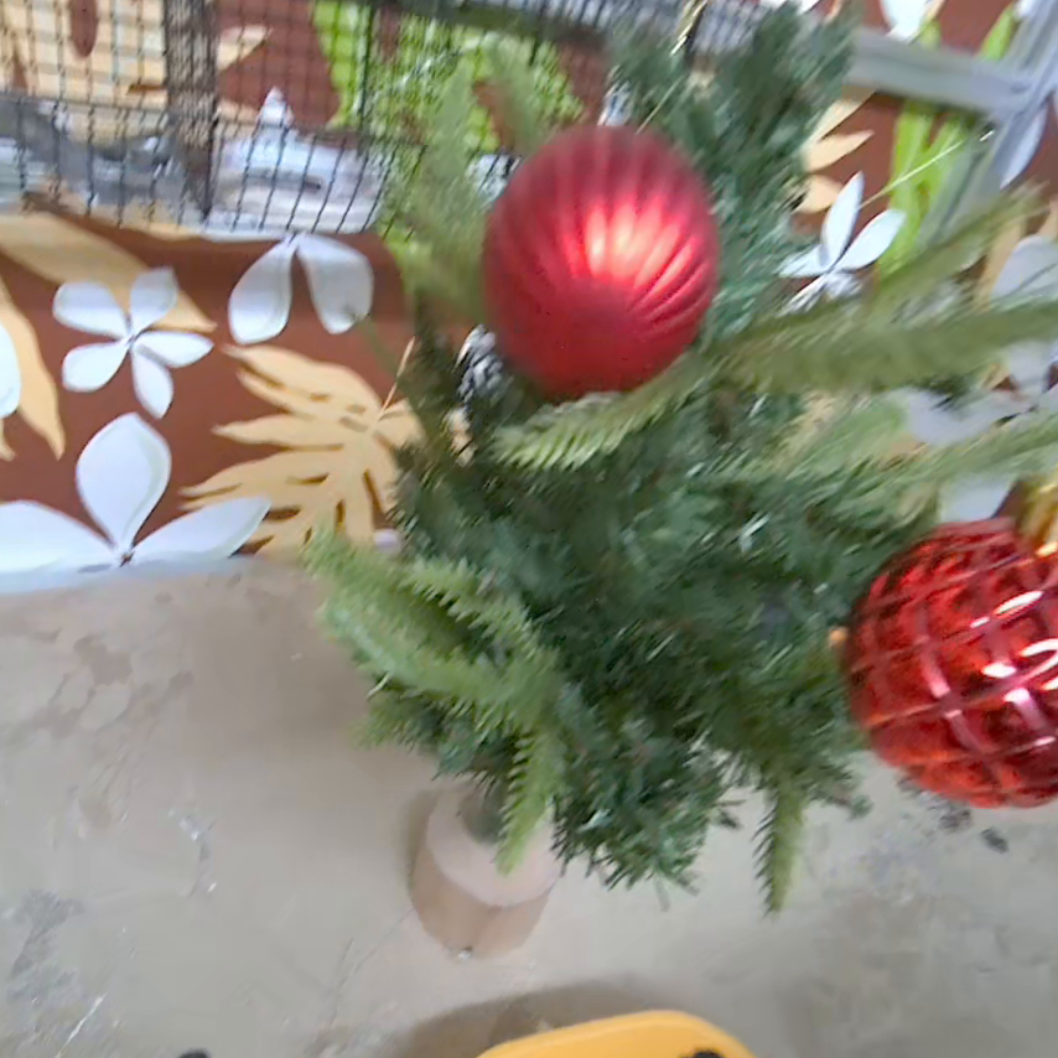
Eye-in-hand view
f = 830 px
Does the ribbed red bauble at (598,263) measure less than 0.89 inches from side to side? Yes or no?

No

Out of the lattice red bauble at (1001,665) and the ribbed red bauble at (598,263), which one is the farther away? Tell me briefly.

The ribbed red bauble sits farther back.

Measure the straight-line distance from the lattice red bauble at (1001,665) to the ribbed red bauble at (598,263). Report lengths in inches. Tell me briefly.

~4.4 inches

